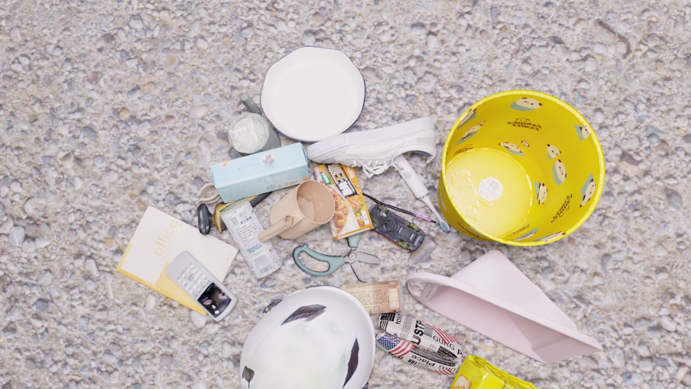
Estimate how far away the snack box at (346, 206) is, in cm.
94.3
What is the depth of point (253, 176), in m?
0.898
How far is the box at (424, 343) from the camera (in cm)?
90.0
